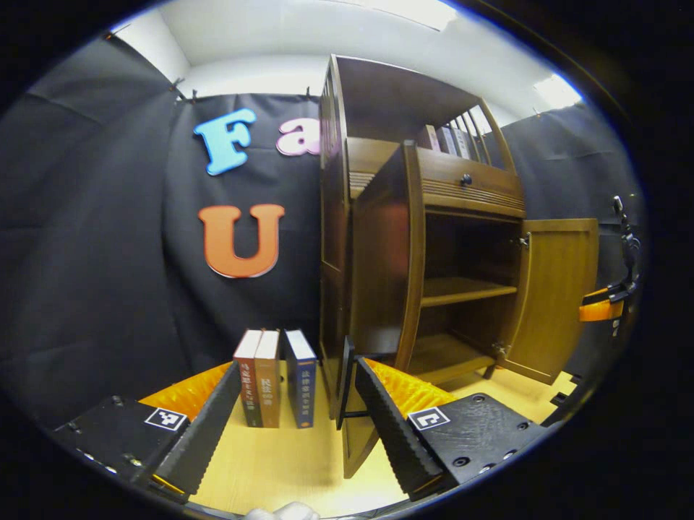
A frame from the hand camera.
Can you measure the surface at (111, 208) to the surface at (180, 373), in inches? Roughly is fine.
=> 27 in
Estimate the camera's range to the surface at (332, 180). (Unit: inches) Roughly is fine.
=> 19 in
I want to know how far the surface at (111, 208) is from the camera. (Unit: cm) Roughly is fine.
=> 36 cm
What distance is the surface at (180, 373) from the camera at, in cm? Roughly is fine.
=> 59 cm
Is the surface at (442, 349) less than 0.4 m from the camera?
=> No
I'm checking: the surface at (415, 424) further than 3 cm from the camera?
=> Yes
